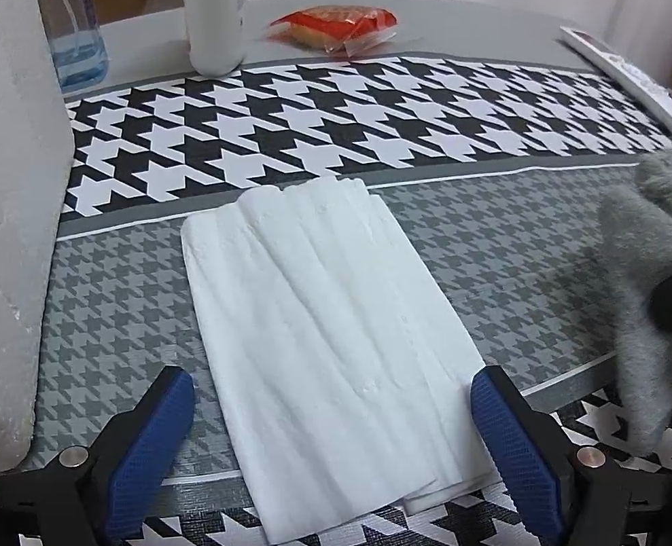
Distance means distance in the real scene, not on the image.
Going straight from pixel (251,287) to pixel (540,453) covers 10.0 centimetres.
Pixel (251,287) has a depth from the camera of 13.6 centimetres.
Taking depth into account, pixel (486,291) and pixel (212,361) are 10.1 centimetres apart.
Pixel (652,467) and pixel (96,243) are 23.5 centimetres apart.
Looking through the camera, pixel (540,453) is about 7.4 centimetres away.
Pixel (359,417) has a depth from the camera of 11.5 centimetres.
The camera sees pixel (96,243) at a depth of 15.2 centimetres.
